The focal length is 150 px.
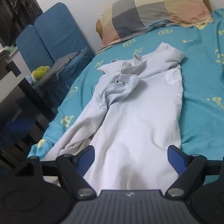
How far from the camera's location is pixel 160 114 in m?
0.247

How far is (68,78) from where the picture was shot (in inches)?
41.38

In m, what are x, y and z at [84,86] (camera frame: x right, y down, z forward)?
(-0.105, -0.095, 0.583)

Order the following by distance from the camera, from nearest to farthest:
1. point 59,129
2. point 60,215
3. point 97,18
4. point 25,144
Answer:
point 60,215, point 59,129, point 97,18, point 25,144

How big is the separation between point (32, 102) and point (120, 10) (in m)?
0.792

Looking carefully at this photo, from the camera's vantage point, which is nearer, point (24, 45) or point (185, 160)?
point (185, 160)

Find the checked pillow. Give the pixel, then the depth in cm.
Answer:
[156,9], 73.6 cm

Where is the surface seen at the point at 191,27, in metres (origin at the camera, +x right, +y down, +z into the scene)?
(0.374, -0.415, 0.603)

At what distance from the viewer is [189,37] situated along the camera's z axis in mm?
513

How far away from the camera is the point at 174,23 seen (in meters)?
0.699

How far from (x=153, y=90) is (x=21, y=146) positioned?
160.3 cm

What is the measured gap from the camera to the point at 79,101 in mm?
507

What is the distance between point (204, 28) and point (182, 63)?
354 mm

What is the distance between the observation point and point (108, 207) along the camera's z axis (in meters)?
0.049

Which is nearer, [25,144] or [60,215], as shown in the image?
[60,215]

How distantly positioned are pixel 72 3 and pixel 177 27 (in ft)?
3.061

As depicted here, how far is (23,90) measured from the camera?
80.0cm

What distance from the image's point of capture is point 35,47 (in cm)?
126.4
